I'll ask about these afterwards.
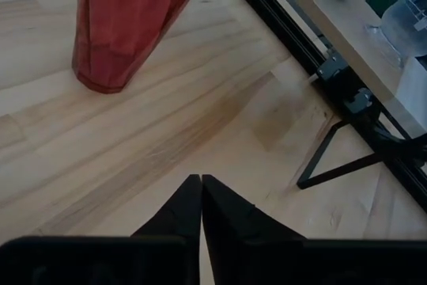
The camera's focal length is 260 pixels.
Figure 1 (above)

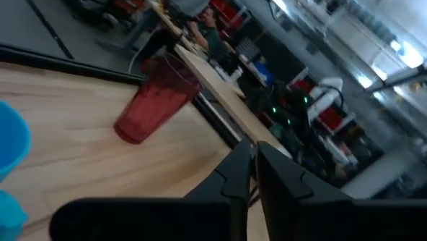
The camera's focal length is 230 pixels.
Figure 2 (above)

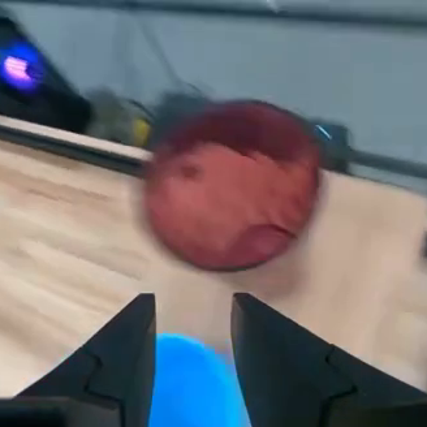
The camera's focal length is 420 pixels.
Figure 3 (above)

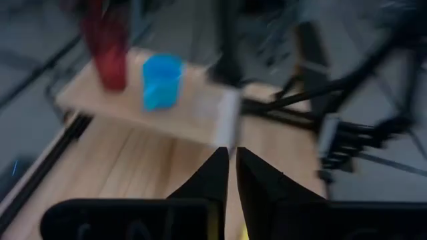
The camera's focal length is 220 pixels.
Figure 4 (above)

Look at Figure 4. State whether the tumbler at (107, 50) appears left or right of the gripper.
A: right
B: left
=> B: left
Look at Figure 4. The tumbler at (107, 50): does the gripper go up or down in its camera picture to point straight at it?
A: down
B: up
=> B: up
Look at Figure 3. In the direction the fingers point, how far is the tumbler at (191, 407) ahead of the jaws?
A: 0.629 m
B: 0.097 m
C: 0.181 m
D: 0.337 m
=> B: 0.097 m
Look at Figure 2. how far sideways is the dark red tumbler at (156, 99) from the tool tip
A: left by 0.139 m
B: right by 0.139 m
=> A: left by 0.139 m
